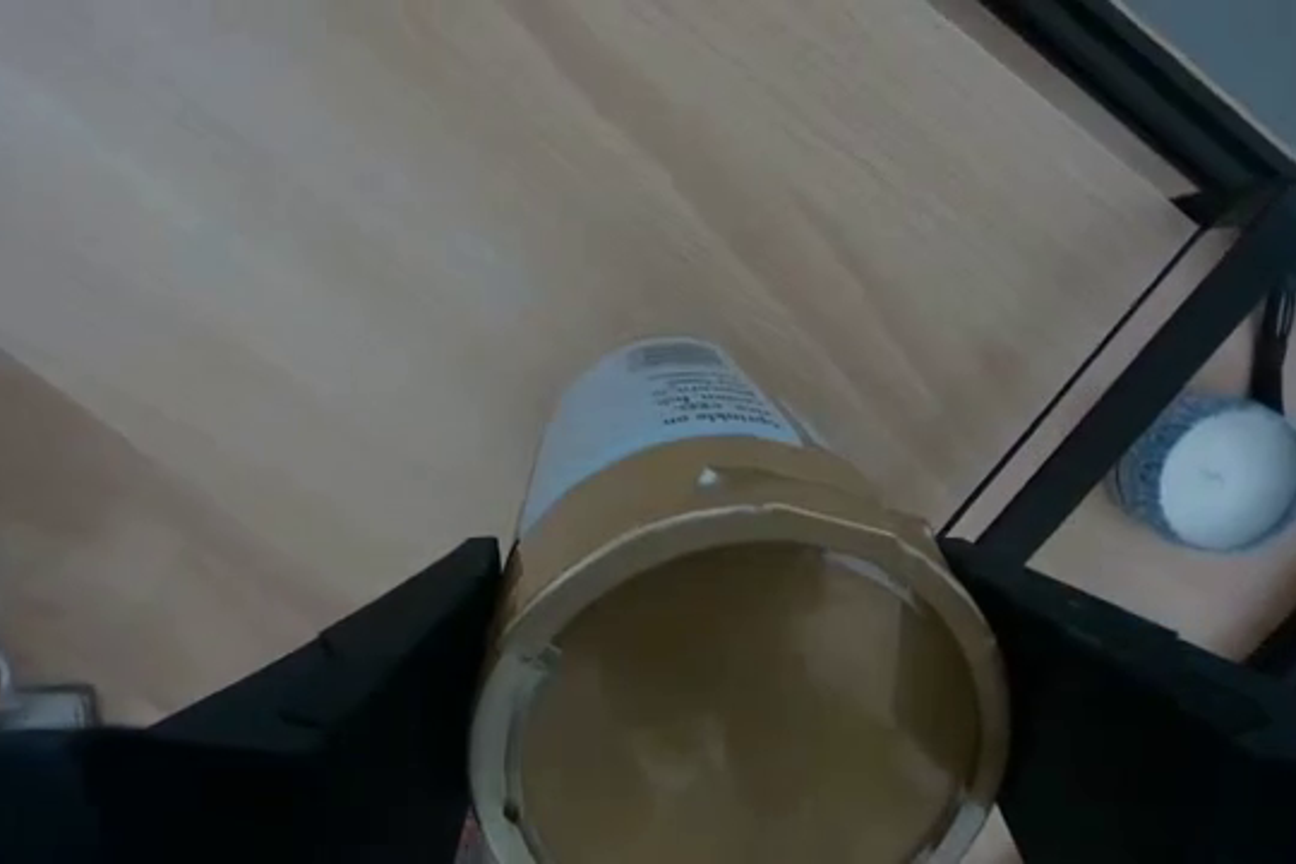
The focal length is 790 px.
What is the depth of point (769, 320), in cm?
18.7
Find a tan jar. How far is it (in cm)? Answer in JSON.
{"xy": [723, 630], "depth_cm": 8.2}
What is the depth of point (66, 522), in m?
0.362
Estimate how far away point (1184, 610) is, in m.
0.347
